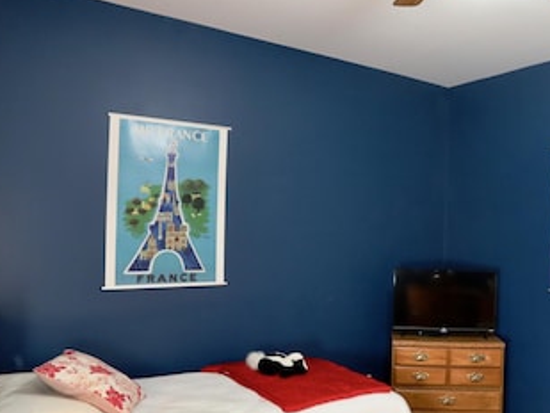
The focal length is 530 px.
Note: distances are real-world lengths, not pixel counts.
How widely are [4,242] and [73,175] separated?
473mm

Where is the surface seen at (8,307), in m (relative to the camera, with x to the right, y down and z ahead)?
(-1.32, 0.52, 2.97)

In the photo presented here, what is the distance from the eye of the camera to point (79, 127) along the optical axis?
314cm

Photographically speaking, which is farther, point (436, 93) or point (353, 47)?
point (436, 93)

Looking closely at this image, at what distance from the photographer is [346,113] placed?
388 centimetres

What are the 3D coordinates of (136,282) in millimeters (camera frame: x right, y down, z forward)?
(-762, 437, 3210)

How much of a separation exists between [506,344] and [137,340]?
2.53 m

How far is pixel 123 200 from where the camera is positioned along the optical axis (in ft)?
10.5

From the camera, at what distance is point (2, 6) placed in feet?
9.89

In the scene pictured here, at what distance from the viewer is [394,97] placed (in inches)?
161

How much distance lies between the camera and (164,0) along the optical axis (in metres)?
3.10

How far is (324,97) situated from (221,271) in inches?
56.1

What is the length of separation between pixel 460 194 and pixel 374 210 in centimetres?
79

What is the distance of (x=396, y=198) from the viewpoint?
406 cm

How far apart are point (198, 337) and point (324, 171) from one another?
1401mm

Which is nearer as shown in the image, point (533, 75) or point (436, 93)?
point (533, 75)

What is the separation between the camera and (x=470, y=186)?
160 inches

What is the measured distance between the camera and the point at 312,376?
116 inches

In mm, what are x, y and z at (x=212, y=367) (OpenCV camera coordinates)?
(-351, 970, 3268)

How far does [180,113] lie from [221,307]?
1213 mm
